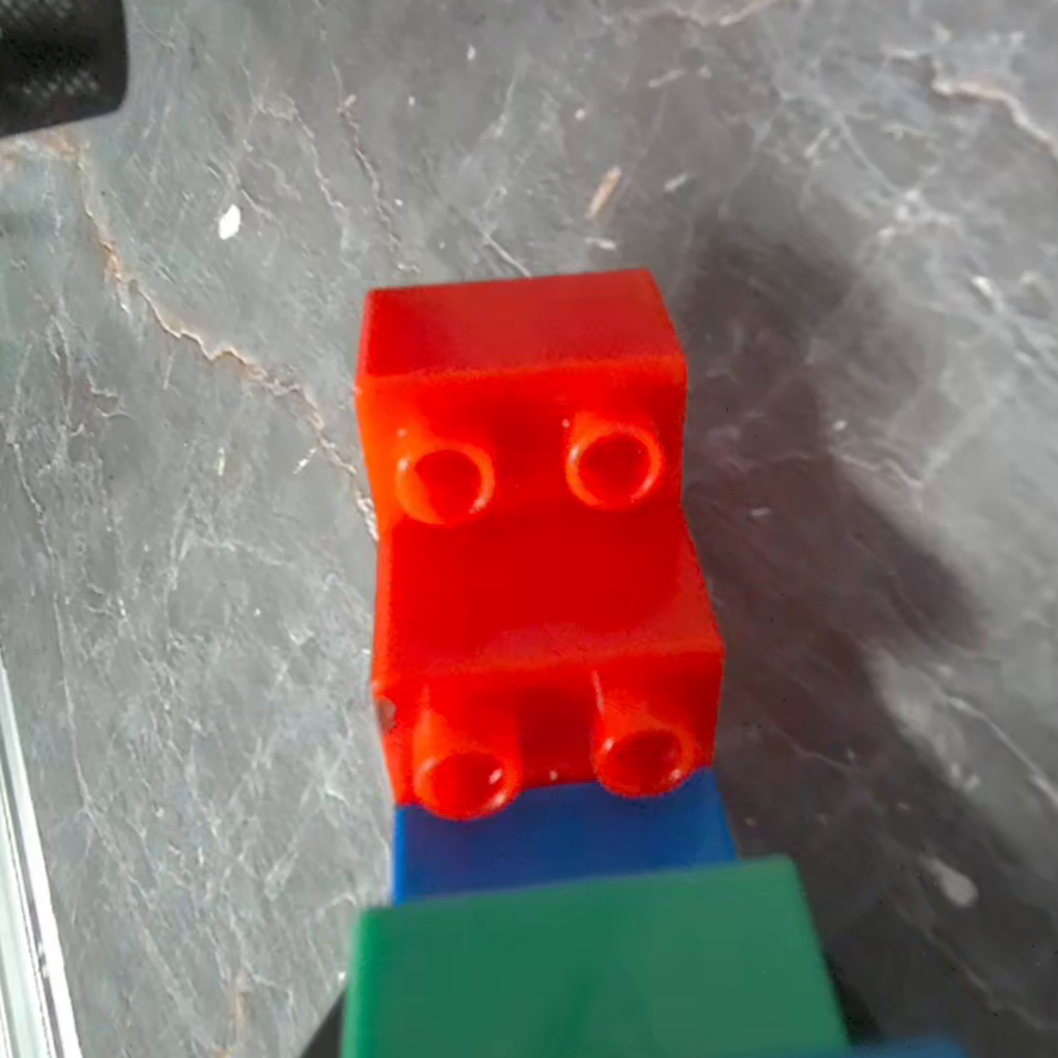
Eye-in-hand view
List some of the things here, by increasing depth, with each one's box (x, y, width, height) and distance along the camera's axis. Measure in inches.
- red toy block: [374, 493, 350, 328], 3.3 in
- red toy block: [357, 271, 329, 270], 3.5 in

